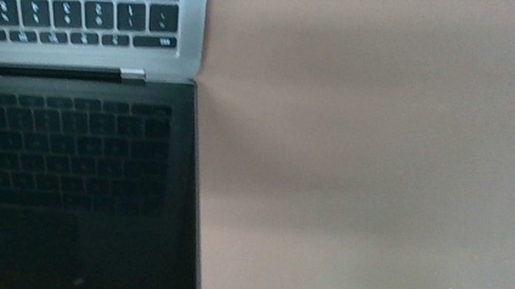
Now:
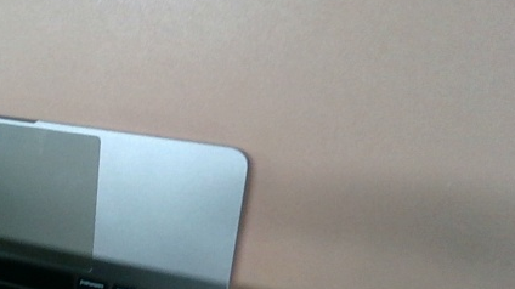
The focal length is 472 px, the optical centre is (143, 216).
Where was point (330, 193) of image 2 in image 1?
out of view
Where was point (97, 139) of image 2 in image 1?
out of view
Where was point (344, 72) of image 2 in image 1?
out of view
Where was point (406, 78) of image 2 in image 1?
out of view
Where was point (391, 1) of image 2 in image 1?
out of view
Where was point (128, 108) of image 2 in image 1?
out of view
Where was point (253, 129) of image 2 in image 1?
out of view
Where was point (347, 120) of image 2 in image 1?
out of view
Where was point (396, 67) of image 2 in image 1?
out of view
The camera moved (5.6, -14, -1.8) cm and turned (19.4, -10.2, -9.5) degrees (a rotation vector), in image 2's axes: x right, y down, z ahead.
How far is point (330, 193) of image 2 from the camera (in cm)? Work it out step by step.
Match in image 1: out of view, so can't triangulate
Depth ≈ 24.8 cm
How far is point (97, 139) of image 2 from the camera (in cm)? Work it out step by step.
Match in image 1: out of view, so can't triangulate
Depth ≈ 27.1 cm
